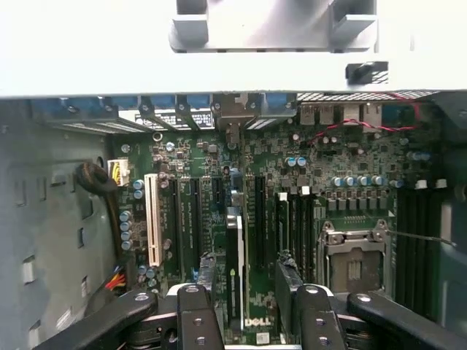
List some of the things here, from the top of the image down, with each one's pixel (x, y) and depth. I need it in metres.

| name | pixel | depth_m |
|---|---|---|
| black cable bundle | [91, 177] | 0.209 |
| green computer motherboard | [287, 182] | 0.277 |
| black cable bundle | [103, 296] | 0.225 |

